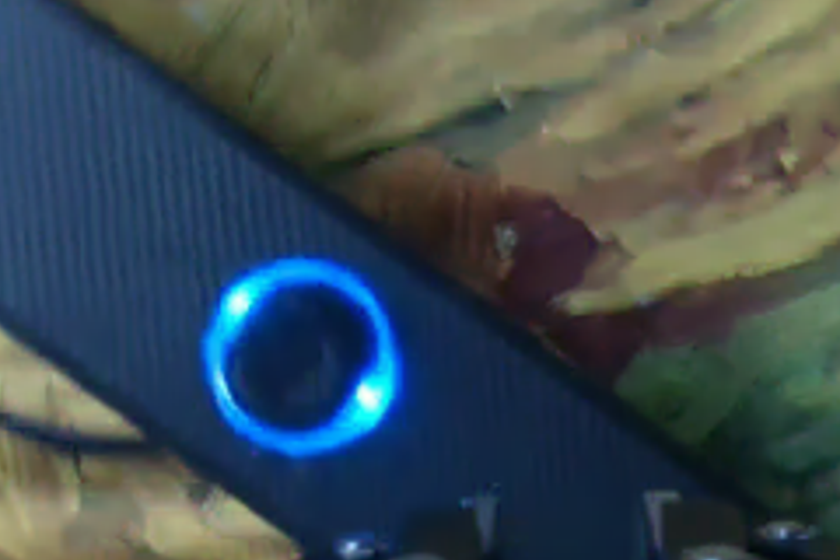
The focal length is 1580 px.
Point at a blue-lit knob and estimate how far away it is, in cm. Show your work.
Location: (299, 348)
Opposite edges: (270, 264), (332, 450)
Span in pixels = √((332 - 270)² + (450 - 264)²) = 196 px
Actual span ≈ 3.7 cm
Distance = focal length · actual span / span in pixels = 1580 · 3.7 / 196 = 29.8 cm
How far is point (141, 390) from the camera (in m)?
0.300
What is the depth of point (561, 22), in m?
0.351
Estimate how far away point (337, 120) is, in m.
0.352
